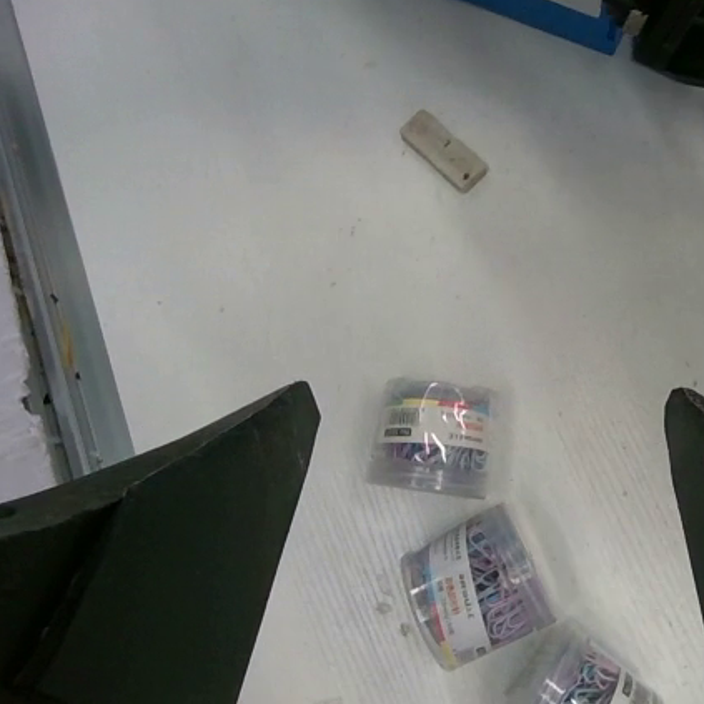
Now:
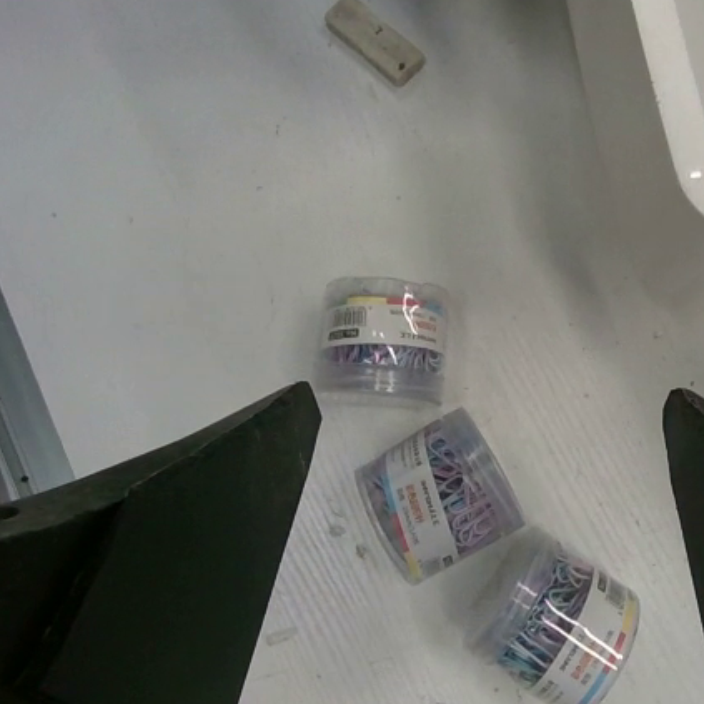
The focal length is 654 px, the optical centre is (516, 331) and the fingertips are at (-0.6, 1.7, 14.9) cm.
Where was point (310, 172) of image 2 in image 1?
[379, 271]
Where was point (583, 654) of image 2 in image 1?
out of view
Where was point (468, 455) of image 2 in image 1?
[503, 551]
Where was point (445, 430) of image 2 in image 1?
[485, 524]
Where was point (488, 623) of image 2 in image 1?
out of view
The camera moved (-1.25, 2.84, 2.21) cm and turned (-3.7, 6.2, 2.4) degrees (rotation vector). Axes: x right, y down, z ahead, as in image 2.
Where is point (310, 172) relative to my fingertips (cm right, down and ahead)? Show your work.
Match in image 1: (379, 271)
Lens distortion: small
Without the rotation = (379, 271) rotated by (3.7, -6.2, -2.4) degrees = (298, 233)
Parallax in y = 233 - 172 = 61 px
Pixels from centre = 233 - 331 = -98 px
Depth = (focal length * move down - pixels from centre * move ahead) / parallax = (654 * 2.84 - (-98) * 2.21) / 61 = (1857.36 - (-216.58)) / 61 = 2073.94 / 61 = 34.0 cm
Right of the camera = (x - centre x) * depth / focal length = (310 - 516) * 34.0 / 654 = -10.7 cm
Down from the camera = (y - centre y) * depth / focal length = (172 - 331) * 34.0 / 654 = -8.3 cm
Offset = (right, down, depth) - fingertips = (-10.7, -8.3, 34.0) - (-0.6, 1.7, 14.9) = (-10.1, -10.0, 19.1) cm
Between the fingers? no
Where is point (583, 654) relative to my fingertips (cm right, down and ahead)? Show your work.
Match in image 1: out of view, so can't triangulate
Depth: about 25.1 cm
Right of the camera = (x - centre x) * depth / focal length = (583 - 516) * 25.1 / 654 = 2.6 cm
Down from the camera = (y - centre y) * depth / focal length = (654 - 331) * 25.1 / 654 = 12.4 cm
Offset = (right, down, depth) - fingertips = (2.6, 12.4, 25.1) - (-0.6, 1.7, 14.9) = (3.2, 10.7, 10.2) cm
Between the fingers? no
